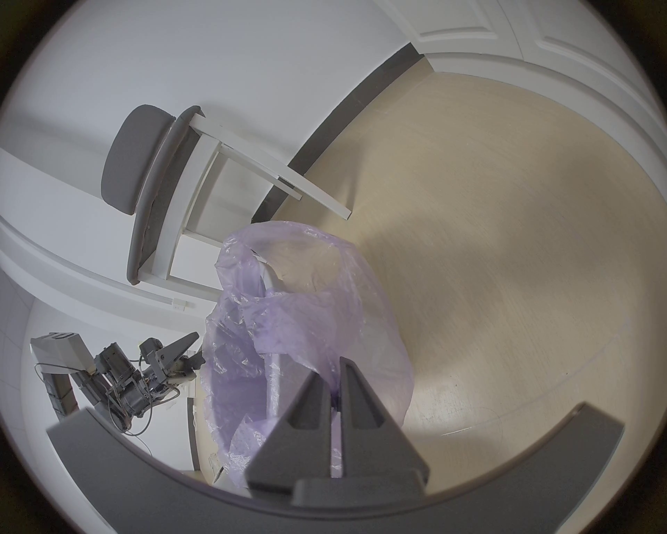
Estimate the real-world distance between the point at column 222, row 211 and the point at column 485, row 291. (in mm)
1036 mm
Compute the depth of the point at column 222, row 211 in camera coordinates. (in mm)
808 mm
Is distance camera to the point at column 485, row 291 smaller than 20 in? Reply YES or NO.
YES
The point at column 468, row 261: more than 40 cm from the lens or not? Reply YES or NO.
NO
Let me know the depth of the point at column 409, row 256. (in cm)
31.7 cm
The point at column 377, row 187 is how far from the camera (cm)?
42.9 cm
